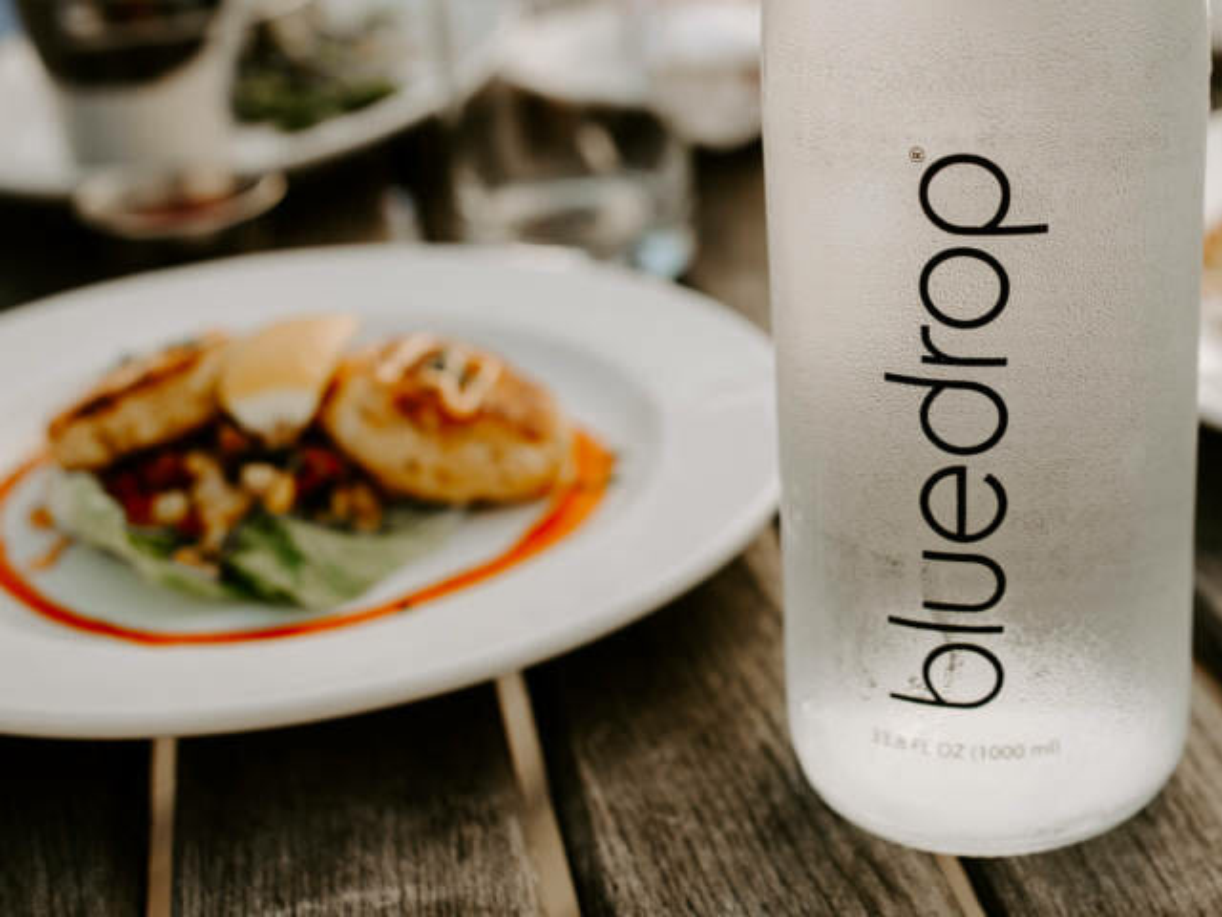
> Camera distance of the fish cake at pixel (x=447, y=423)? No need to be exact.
Around 79 cm.
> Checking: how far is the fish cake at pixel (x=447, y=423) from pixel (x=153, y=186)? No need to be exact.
Around 33 cm.
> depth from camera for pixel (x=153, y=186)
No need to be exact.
Around 106 cm.
